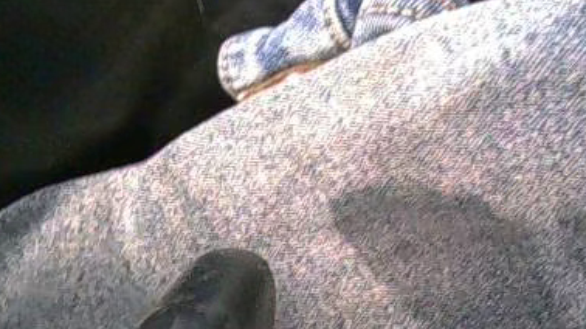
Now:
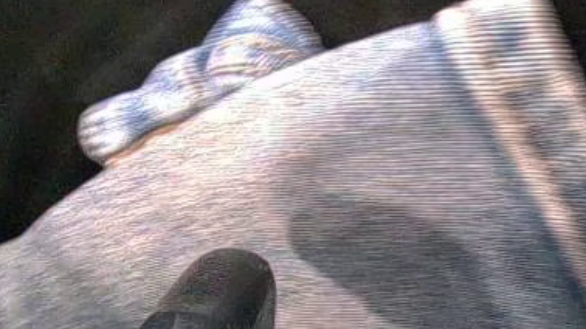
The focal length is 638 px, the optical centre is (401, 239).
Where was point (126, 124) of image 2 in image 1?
[264, 59]
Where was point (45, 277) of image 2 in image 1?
[169, 201]
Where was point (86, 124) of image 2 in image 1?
[225, 55]
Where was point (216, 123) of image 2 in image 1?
[366, 62]
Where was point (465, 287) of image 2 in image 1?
out of view
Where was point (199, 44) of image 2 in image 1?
out of view
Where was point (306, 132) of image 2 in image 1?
[462, 80]
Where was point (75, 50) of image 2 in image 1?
out of view
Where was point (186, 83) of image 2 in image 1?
[335, 20]
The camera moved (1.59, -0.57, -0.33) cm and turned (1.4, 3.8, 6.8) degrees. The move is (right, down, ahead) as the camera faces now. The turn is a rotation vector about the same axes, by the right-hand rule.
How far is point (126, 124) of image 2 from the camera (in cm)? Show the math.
Same point in image 1: (264, 59)
Lens distortion: small
With the camera's turn undone = (264, 59) rotated by (-1.4, -3.8, -6.8) degrees = (200, 93)
Shift in x = 200 - 126 = 74 px
Pixels from centre = 200 - 401 = -201 px
Depth = (focal length * move right - pixels from centre * move ahead) / shift = (638 * 1.59 - (-201) * (-0.33)) / 74 = (1014.42 - 66.33) / 74 = 948.09 / 74 = 12.8 cm
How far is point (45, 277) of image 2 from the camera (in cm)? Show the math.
Same point in image 1: (169, 201)
Lens distortion: small
With the camera's turn undone = (169, 201) rotated by (-1.4, -3.8, -6.8) degrees = (118, 247)
Shift in x = 118 - 45 = 73 px
Pixels from centre = 118 - 401 = -283 px
Depth = (focal length * move right - pixels from centre * move ahead) / shift = (638 * 1.59 - (-283) * (-0.33)) / 73 = (1014.42 - 93.39) / 73 = 921.03 / 73 = 12.6 cm
